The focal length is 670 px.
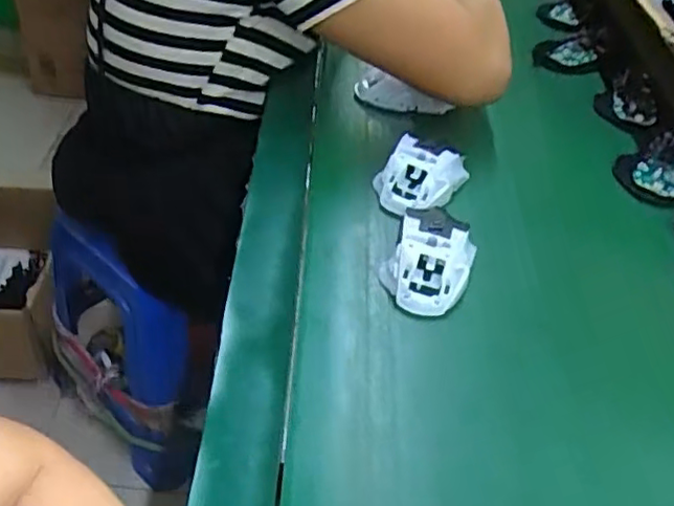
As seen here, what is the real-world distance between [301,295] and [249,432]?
0.127 meters

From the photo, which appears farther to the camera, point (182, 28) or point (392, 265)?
point (182, 28)

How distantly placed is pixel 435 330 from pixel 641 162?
31.9cm

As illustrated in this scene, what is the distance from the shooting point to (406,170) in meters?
0.608

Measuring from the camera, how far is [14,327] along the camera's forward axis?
1.099m

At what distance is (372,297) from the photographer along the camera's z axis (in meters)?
0.531

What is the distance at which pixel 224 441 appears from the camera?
42.0 cm

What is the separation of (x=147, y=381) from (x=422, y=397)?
680 millimetres

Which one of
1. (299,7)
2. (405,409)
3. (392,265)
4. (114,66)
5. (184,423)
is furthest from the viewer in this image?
(184,423)

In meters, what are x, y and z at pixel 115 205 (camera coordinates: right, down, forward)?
(-0.293, -0.062, 0.863)

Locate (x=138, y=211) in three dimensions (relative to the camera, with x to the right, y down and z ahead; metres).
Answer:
(-0.262, -0.055, 0.863)

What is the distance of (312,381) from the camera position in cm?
46.0

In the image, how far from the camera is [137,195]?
2.783ft

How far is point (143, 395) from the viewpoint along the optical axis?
104.2cm

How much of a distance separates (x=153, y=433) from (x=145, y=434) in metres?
0.014

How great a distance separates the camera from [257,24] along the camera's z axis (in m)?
0.677

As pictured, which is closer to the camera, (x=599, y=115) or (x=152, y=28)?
(x=152, y=28)

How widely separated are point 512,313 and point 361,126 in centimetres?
28.4

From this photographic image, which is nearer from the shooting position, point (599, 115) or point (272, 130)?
point (272, 130)

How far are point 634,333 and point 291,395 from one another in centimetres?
27.5

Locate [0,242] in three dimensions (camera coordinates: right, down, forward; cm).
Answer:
(-72.7, -2.3, 137.9)

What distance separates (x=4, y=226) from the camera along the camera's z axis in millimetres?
1335

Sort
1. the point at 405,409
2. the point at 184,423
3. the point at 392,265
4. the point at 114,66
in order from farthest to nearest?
1. the point at 184,423
2. the point at 114,66
3. the point at 392,265
4. the point at 405,409
